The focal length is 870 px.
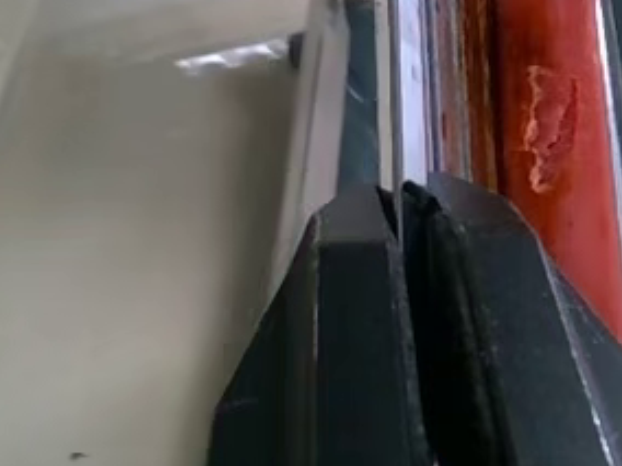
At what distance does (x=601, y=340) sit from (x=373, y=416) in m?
0.022

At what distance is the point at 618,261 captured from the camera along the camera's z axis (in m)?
0.132

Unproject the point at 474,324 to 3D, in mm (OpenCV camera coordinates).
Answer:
(13, 7, 67)

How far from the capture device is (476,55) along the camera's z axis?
131 mm

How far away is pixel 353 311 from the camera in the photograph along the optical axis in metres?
0.067

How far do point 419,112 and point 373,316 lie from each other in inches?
1.57

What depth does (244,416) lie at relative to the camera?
0.065 meters

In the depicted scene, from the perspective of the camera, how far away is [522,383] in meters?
0.063

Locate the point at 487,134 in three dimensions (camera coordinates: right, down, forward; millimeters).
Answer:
(27, -15, 132)

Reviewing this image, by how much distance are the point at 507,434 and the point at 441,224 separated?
0.077 ft

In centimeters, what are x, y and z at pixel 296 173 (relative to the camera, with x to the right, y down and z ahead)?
(-0.5, -2.0, 29.2)

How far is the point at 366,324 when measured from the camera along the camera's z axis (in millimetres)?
65

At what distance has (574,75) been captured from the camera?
0.439ft

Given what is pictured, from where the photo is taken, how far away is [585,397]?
6.4 centimetres

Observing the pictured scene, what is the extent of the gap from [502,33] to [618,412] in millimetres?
86

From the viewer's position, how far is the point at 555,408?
0.063 metres
